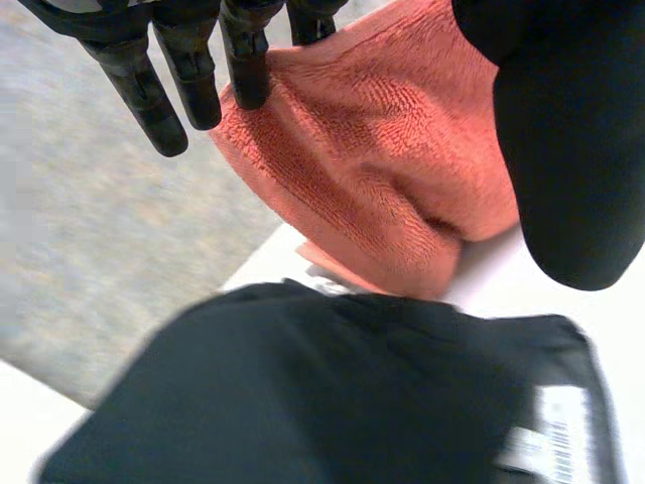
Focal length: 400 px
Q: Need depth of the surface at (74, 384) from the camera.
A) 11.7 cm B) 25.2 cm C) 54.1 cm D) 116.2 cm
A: C
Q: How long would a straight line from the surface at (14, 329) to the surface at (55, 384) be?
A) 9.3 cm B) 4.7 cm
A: A
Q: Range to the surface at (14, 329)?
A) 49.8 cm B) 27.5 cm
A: A
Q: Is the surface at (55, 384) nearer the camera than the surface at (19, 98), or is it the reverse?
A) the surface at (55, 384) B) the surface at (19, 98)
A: B
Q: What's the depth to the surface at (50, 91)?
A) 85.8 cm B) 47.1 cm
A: B
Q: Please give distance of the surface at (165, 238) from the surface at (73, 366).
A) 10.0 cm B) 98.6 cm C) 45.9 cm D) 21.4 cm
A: D
